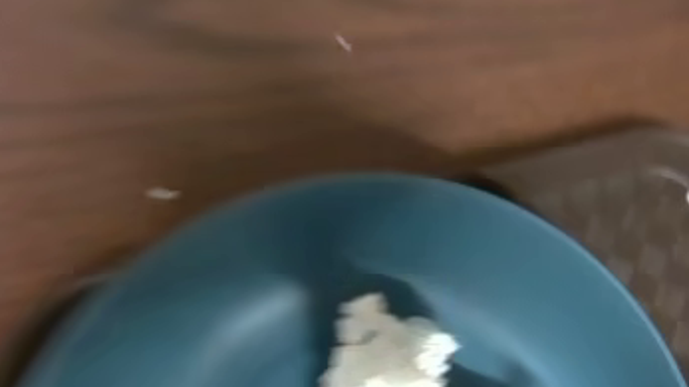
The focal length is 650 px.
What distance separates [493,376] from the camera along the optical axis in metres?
0.228

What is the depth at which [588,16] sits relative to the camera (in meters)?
0.294

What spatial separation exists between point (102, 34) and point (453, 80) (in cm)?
14.1

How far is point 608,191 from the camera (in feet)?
0.857

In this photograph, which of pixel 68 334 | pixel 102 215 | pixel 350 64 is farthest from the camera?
pixel 350 64

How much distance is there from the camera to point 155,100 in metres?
0.271

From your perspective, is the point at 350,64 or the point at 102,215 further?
the point at 350,64

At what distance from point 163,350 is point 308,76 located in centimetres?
12.3

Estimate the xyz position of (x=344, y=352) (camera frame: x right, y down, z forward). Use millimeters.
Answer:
(1, 50, 202)

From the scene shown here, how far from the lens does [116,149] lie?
10.37 inches

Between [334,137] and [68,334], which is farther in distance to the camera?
[334,137]

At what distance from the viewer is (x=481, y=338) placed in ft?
0.750

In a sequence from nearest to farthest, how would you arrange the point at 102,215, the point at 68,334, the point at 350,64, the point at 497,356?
the point at 68,334
the point at 497,356
the point at 102,215
the point at 350,64

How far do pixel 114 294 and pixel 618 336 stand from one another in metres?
0.155

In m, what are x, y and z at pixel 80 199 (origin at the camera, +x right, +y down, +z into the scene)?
(-0.094, 0.003, 0.256)

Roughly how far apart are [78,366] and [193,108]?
111 millimetres

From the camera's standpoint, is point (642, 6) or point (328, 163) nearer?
point (328, 163)

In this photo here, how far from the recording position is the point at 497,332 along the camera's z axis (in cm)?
22.5

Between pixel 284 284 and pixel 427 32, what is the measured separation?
0.129 m

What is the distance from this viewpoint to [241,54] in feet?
0.918

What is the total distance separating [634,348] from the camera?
0.633 ft

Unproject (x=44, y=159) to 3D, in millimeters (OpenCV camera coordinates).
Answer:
(-108, -11, 261)
